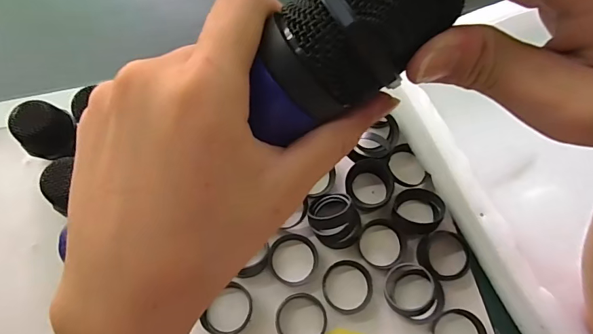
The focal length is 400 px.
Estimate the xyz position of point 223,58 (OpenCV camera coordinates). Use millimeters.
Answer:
(-22, -33, 122)

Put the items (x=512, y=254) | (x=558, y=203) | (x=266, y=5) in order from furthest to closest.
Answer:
(x=558, y=203)
(x=512, y=254)
(x=266, y=5)

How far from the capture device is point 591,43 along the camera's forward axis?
4.62 inches

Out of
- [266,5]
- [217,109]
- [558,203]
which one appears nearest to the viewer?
[217,109]

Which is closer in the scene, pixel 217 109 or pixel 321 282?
pixel 217 109

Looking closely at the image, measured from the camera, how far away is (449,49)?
0.427 ft

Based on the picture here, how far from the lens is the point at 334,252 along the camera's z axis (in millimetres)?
359

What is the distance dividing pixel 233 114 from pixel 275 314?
0.261 metres

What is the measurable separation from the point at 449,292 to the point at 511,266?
0.185ft

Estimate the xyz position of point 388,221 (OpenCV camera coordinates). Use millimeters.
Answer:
(85, 51, 370)

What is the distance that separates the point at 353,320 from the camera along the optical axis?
1.125 ft

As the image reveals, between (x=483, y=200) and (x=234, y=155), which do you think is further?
(x=483, y=200)

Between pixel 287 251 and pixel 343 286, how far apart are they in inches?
2.30

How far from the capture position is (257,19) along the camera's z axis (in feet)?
0.441

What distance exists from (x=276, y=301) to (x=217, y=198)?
0.244 m

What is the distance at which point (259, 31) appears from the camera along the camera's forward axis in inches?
5.35

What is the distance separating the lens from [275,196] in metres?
0.141

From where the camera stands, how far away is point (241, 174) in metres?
0.129

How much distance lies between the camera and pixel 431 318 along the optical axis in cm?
34.1

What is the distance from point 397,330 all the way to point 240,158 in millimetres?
278

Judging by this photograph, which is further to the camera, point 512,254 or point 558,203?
point 558,203

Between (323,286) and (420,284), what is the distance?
86 mm

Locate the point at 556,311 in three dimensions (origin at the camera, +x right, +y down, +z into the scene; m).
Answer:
(0.198, 0.111, 0.305)
